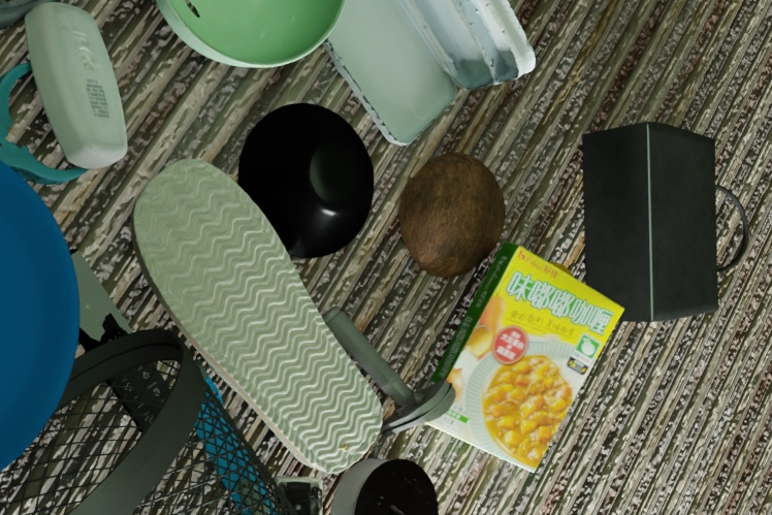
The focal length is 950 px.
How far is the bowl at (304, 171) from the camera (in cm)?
73.6
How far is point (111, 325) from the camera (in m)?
0.677
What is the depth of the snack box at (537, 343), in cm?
81.7
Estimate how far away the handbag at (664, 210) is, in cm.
90.7
